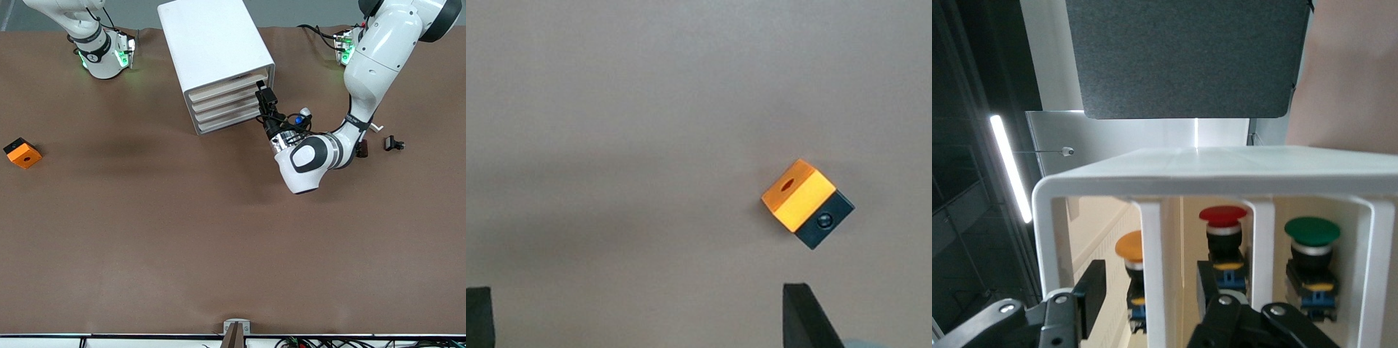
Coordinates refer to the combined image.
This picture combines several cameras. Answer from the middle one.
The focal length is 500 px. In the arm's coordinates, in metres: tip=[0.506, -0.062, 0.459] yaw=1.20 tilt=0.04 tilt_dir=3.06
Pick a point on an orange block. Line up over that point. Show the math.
Orange block: pixel (805, 203)
Spot straight below the gripper: (663, 133)
Gap right in the picture ≈ 0.161 m
Gap up in the picture ≈ -0.074 m
Picture right, in the arm's axes = (cos(yaw), sin(yaw)) = (cos(1.20), sin(1.20)) = (0.362, 0.932)
Picture up, in the arm's axes = (-sin(yaw), cos(yaw)) = (-0.932, 0.362)
Move = gap right * picture right + gap up * picture up = 0.161 * (0.362, 0.932) + (-0.074) * (-0.932, 0.362) = (0.127, 0.123) m
Target = tip + move = (0.506, -0.062) + (0.127, 0.123) = (0.633, 0.061) m
Length of the move = sqrt(0.127^2 + 0.123^2) = 0.177 m
Lined up before moving (within 0.02 m)? 0.177 >= 0.02, so no
